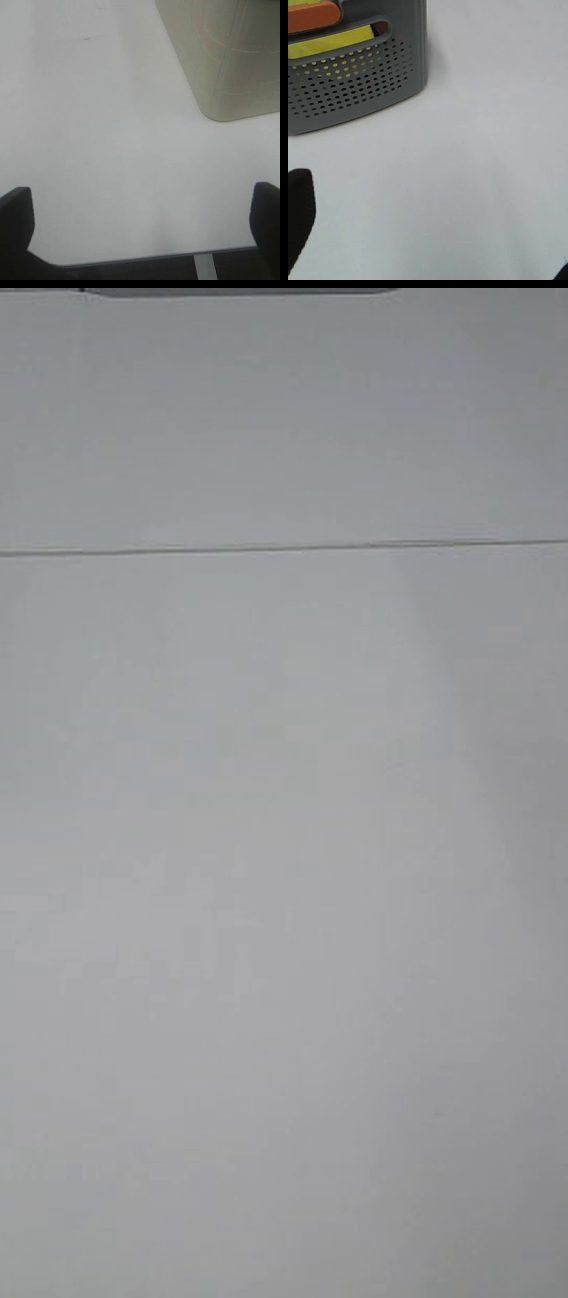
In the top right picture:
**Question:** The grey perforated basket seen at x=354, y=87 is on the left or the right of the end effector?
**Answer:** Left, judging by the image.

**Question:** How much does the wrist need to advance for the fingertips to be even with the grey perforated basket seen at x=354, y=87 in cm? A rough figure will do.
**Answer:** Roughly 28 centimeters ahead of the tips.

